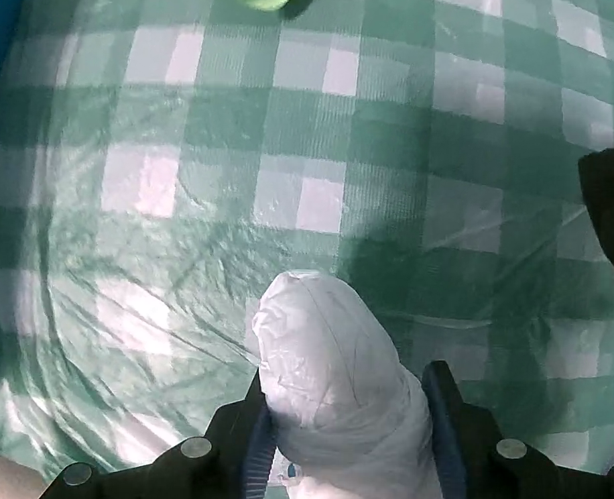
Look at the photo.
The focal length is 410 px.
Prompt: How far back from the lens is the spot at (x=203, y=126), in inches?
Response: ~6.5 inches.

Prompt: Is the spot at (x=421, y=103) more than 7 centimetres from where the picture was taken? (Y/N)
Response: Y.

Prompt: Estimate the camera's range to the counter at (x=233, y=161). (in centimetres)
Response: ~16.5 centimetres.

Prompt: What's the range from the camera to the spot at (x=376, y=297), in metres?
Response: ~0.166 metres.

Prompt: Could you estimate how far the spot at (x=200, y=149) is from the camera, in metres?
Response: ~0.165 metres.

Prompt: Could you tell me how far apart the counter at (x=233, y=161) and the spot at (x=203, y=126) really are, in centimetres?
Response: ~2.1 centimetres.

